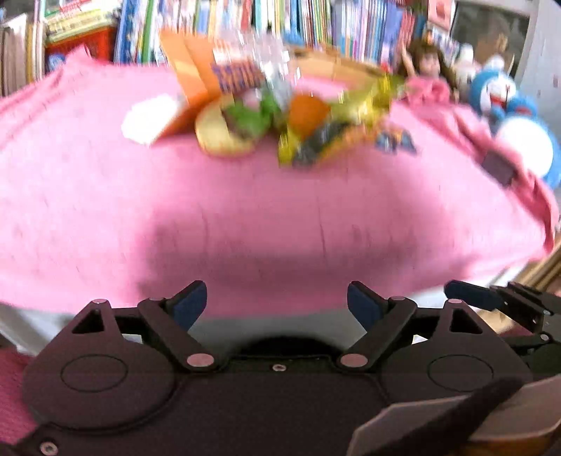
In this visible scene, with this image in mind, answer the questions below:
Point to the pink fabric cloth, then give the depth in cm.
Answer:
[245, 217], 18.3 cm

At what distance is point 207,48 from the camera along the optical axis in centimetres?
20.8

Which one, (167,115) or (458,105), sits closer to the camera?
(167,115)

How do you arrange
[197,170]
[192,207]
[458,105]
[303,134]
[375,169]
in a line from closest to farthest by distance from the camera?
1. [192,207]
2. [197,170]
3. [303,134]
4. [375,169]
5. [458,105]

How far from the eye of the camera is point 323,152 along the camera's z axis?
0.742 feet

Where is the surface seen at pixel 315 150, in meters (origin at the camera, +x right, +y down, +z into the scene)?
(0.031, -0.062, 0.222)

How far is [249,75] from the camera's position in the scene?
234 mm

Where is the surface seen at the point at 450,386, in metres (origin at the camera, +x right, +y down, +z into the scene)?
(0.039, 0.038, 0.041)

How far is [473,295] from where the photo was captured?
0.17 metres

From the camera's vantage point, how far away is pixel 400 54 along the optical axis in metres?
0.61

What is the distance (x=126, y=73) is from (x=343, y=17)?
587 mm

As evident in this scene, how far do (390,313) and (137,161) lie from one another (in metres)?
0.23

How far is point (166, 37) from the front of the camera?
17.8 cm

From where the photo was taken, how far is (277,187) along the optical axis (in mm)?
216

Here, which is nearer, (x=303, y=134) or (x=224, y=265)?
(x=224, y=265)

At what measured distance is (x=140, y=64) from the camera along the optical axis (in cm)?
52.7

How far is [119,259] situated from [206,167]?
4.38 inches

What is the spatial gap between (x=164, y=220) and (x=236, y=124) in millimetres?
131
